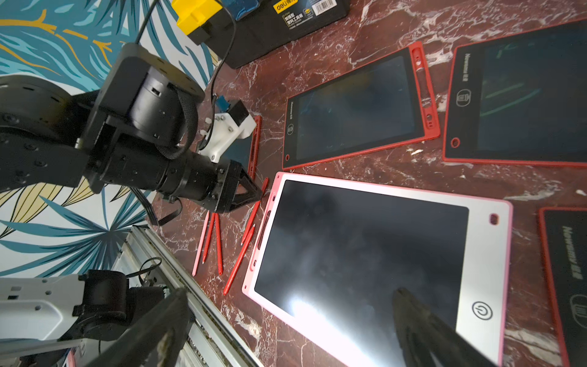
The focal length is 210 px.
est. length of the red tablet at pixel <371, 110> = 0.22 m
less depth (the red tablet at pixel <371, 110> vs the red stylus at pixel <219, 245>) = the red tablet
